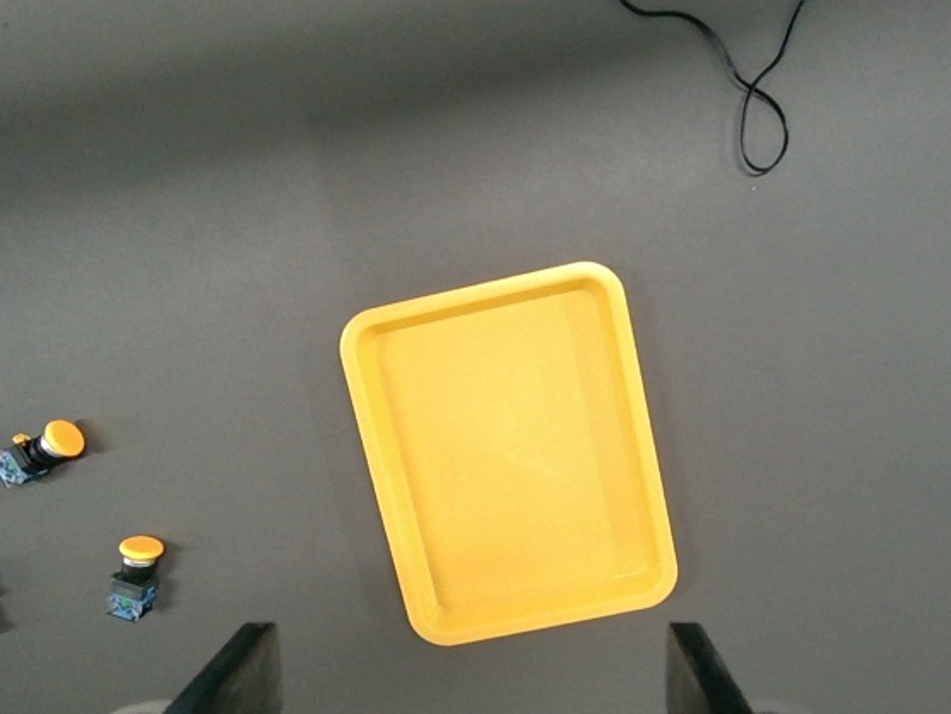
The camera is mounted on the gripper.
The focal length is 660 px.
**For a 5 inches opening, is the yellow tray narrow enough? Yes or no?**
no

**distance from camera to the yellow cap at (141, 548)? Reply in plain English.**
The estimated depth of the yellow cap at (141, 548) from the camera is 25.9 inches.

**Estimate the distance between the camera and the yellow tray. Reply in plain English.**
The yellow tray is at a depth of 25.1 inches.

